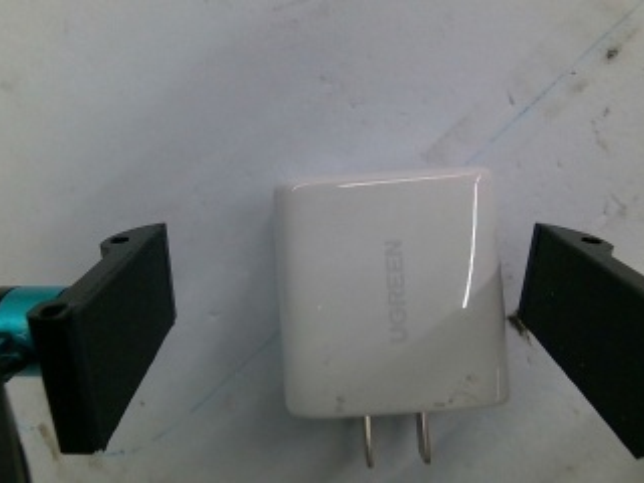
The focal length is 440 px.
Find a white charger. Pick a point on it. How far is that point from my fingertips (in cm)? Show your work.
Where the fingertips would meet: at (347, 249), depth ≈ 11.2 cm
White charger: at (391, 296), depth ≈ 9.0 cm
Forward = object depth - fingertip depth = 9.0 - 11.2 = -2.2 cm
Right of the fingertips ≈ 0.7 cm
Down from the fingertips ≈ 0.9 cm
Straight-line distance = √(forward² + right² + down²) = √((-2.2)² + 0.7² + 0.9²) = 2.5 cm
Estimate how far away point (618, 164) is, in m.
0.115
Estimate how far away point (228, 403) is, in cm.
11.3
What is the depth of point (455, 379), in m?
0.090
